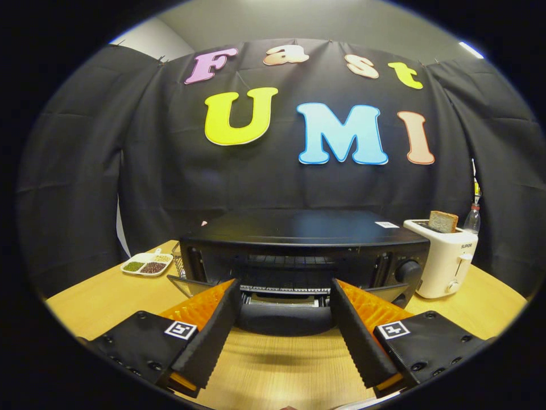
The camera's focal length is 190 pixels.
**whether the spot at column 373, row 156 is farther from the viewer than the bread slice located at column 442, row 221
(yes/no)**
Yes

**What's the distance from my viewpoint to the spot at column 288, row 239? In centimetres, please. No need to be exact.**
~20 centimetres

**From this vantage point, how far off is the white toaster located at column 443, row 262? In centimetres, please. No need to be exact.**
~22 centimetres

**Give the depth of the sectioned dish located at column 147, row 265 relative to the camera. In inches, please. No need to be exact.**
~16 inches

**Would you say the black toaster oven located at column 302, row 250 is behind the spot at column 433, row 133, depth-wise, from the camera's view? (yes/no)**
No

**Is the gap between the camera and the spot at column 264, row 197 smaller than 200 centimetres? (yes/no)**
Yes

